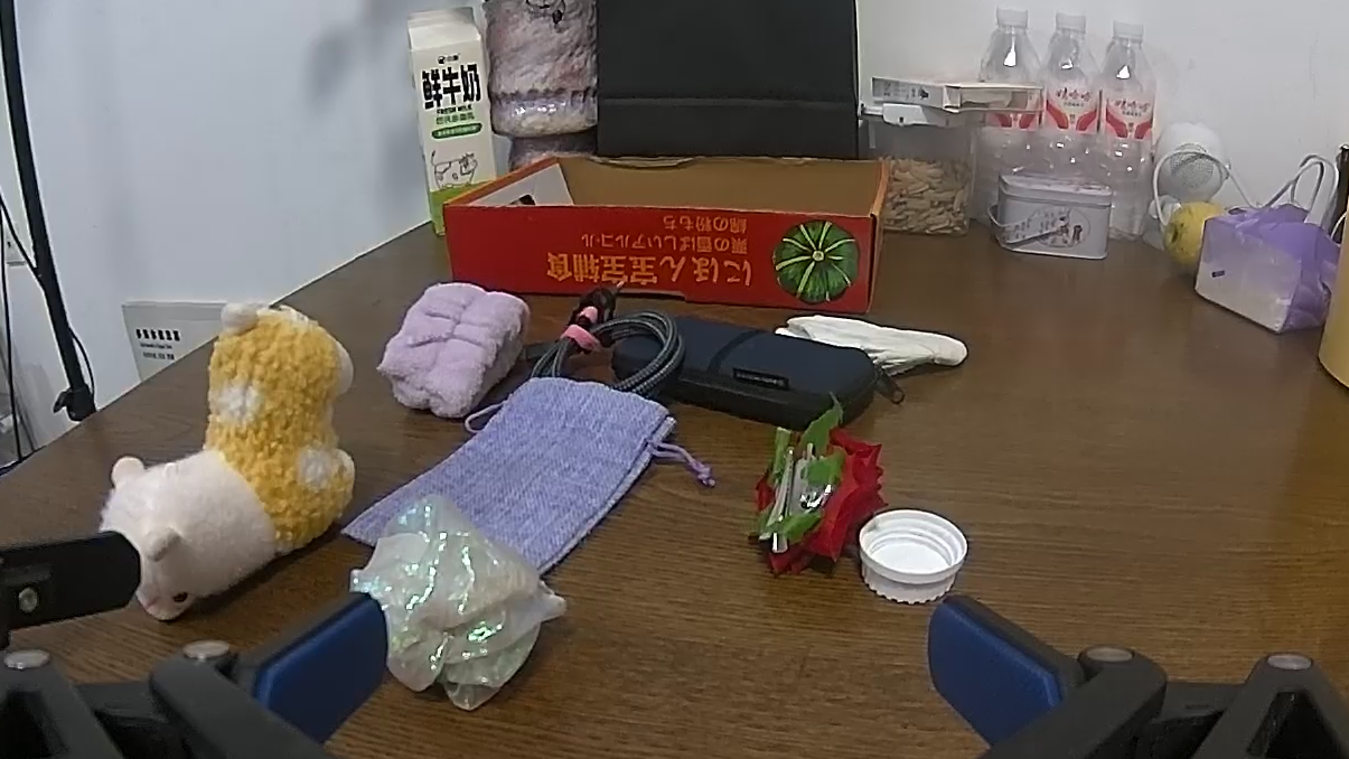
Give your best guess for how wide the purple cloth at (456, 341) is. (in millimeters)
65 mm

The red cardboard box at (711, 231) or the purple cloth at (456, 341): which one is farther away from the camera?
the red cardboard box

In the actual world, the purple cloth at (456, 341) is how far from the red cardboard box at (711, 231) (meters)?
0.209 m

